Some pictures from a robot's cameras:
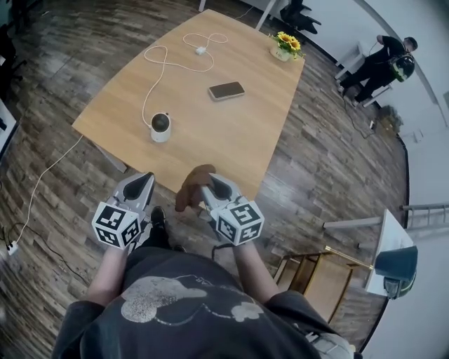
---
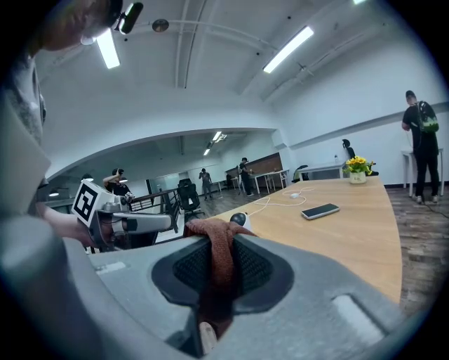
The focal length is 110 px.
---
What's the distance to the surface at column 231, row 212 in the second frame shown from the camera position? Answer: In camera coordinates, the surface at column 231, row 212 in the second frame shown has a depth of 0.69 metres.
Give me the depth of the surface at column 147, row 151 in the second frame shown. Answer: Along the camera's viewing axis, the surface at column 147, row 151 in the second frame shown is 4.78 metres out.
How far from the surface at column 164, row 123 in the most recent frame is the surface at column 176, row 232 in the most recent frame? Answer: The direct distance between the surface at column 176, row 232 in the most recent frame and the surface at column 164, row 123 in the most recent frame works out to 2.30 metres.
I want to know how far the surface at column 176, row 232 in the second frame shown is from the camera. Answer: The camera is separated from the surface at column 176, row 232 in the second frame shown by 1.97 metres.
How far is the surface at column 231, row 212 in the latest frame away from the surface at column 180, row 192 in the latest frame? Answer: A string stretched from the surface at column 231, row 212 in the latest frame to the surface at column 180, row 192 in the latest frame would measure 2.29 metres.
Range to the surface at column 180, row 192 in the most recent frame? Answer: The distance from the camera to the surface at column 180, row 192 in the most recent frame is 2.63 metres.
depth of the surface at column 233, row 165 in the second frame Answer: From where the picture was taken, the surface at column 233, row 165 in the second frame is about 5.67 metres away.
